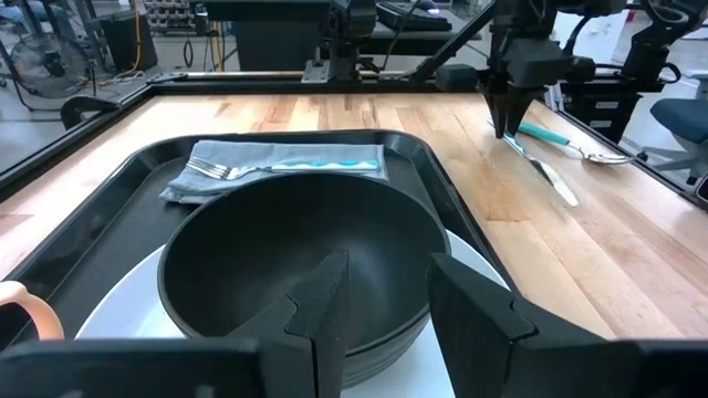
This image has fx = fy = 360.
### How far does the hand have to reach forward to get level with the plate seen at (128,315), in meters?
0.086 m

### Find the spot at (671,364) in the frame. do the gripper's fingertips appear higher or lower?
higher

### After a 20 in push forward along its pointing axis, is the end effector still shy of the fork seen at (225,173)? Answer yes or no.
no

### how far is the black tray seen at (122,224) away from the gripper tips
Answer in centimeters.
34.0 cm

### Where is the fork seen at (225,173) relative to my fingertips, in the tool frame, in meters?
0.154 m to the left, then 0.047 m down, then 0.278 m forward

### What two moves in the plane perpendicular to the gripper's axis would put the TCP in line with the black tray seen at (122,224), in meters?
0.242 m to the left, then 0.085 m down

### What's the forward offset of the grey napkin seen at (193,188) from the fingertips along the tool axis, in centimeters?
24.7 cm

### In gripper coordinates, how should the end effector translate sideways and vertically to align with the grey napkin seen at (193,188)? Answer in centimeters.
17.7 cm to the left, then 5.5 cm down

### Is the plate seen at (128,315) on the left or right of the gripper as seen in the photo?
left

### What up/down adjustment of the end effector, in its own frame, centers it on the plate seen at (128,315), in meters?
0.086 m down

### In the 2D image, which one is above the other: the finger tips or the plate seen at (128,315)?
the finger tips

